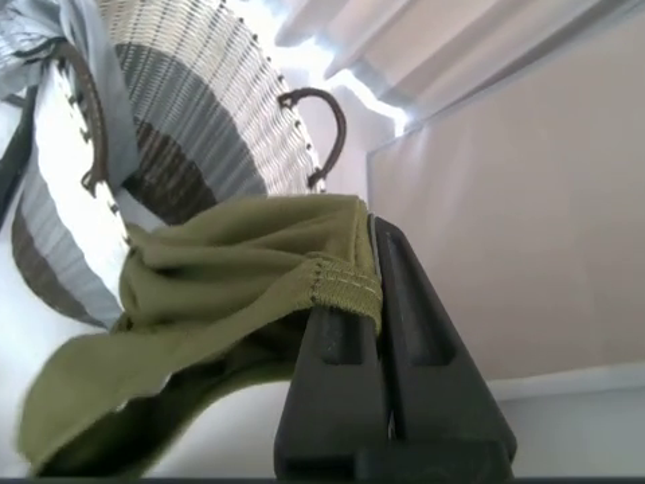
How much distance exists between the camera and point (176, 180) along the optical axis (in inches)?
34.41

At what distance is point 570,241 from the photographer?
35.40 inches

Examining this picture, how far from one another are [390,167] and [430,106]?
35.1 cm

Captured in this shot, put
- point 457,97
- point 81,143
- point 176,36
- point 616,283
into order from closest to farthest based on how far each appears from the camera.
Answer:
point 81,143 → point 176,36 → point 616,283 → point 457,97

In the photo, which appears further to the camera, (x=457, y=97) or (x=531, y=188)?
(x=457, y=97)

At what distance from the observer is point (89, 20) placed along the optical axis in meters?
0.41

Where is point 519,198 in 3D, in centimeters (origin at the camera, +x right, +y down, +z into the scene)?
(46.7, -10.4, 102.0)

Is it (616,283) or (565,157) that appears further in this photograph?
(565,157)

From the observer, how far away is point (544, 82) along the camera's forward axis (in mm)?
1084

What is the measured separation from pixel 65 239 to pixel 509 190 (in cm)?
93.6

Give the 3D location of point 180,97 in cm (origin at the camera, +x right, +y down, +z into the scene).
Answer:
(-25.2, -25.7, 77.3)

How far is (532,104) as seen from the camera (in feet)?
3.57

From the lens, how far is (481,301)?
39.31 inches

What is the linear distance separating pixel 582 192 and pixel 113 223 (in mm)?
909

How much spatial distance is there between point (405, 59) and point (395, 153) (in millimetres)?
321

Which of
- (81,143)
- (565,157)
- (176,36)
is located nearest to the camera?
(81,143)

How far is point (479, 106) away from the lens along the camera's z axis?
3.980 feet

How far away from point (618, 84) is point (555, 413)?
0.72 m

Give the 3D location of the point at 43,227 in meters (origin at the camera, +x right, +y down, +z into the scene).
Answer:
(-0.372, -0.019, 0.580)

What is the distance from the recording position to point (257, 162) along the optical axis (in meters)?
0.73

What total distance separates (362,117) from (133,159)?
976 mm

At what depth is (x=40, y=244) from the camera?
611 millimetres

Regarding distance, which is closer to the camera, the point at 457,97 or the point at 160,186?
the point at 160,186
